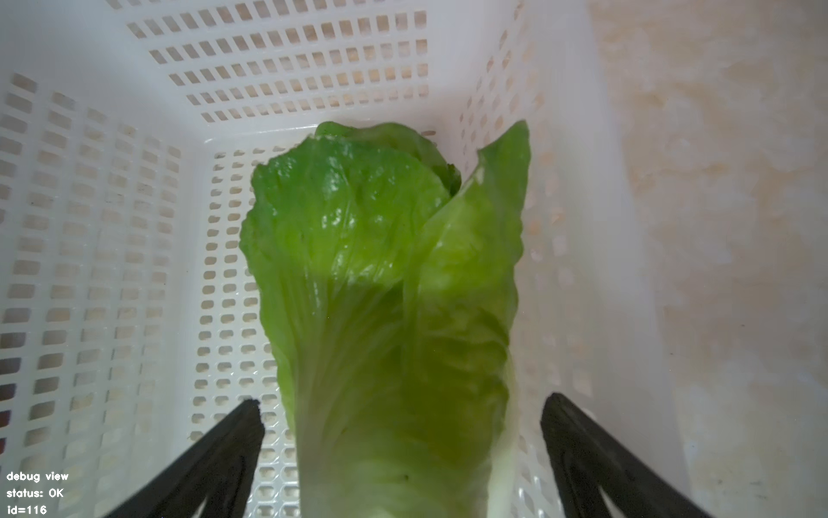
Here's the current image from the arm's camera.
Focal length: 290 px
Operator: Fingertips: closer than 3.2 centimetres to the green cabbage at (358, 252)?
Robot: No
